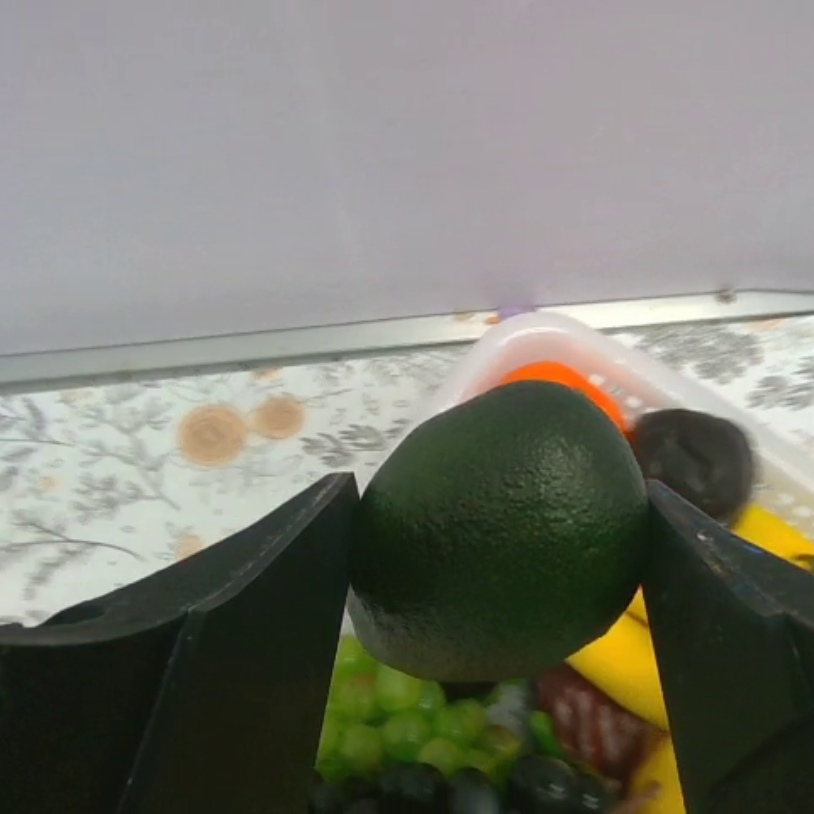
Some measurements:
**What would you say the width of the dark green round fruit @ (x=501, y=529) is?**
approx. 0.056 meters

**In terms of depth, which comes first from the camera: the white basket @ (x=806, y=492) or the dark green round fruit @ (x=501, y=529)?**
the dark green round fruit

